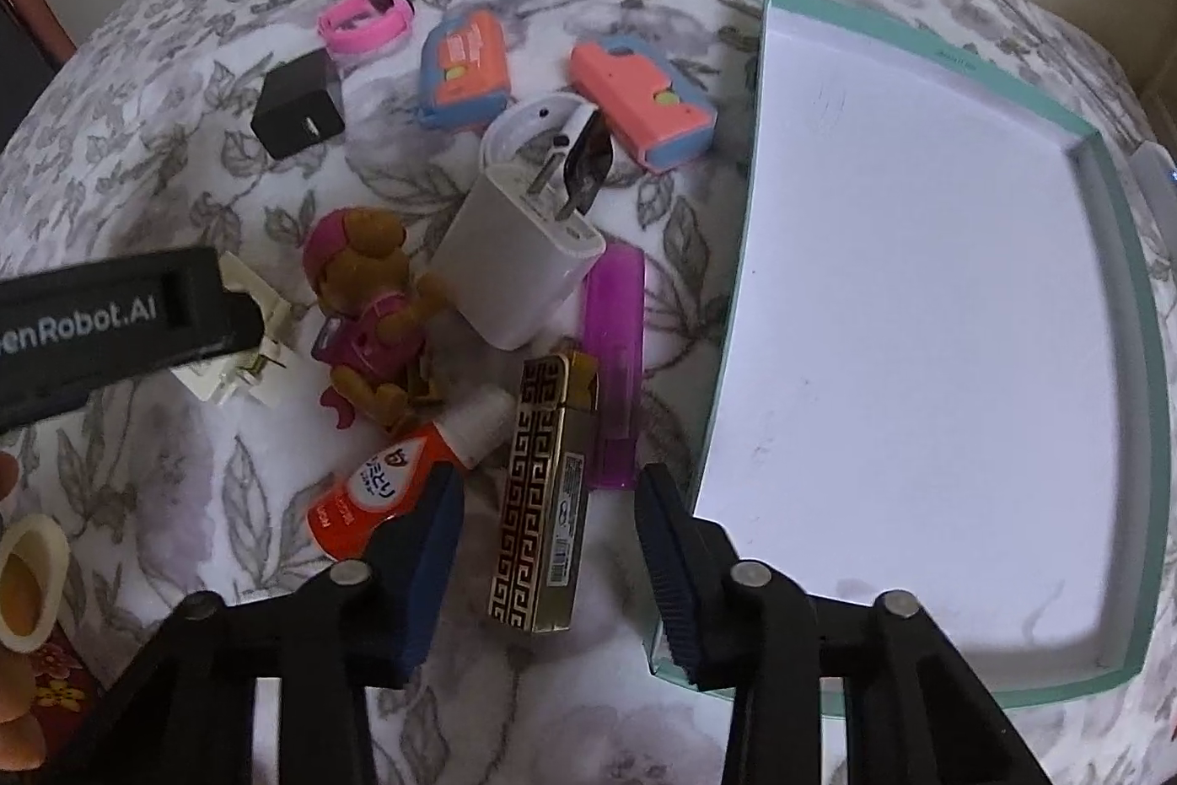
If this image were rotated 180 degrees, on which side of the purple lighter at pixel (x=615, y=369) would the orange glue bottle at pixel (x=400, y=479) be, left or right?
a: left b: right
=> b
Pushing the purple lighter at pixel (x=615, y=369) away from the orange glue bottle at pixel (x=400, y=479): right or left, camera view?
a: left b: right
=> b
